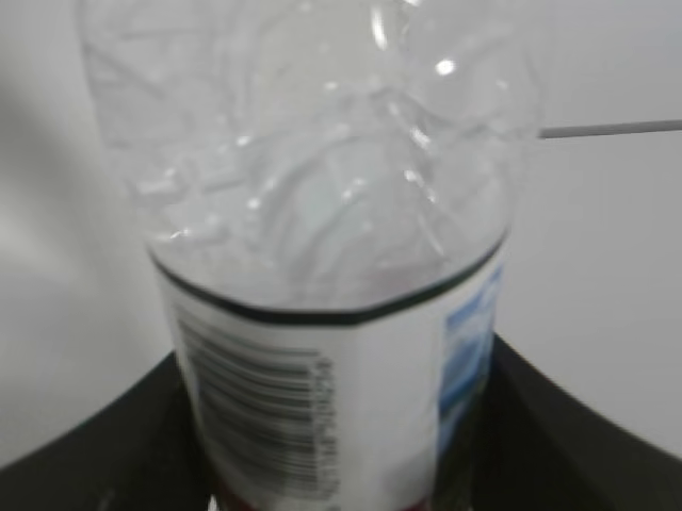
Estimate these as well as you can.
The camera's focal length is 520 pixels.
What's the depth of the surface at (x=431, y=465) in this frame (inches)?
Roughly 3.0 inches
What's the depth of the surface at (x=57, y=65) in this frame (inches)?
Roughly 8.3 inches
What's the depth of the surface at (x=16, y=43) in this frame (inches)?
Roughly 7.6 inches
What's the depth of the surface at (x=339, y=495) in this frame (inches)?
Roughly 2.8 inches
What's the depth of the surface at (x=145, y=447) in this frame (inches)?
Roughly 2.7 inches
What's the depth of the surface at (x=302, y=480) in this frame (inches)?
Roughly 2.7 inches
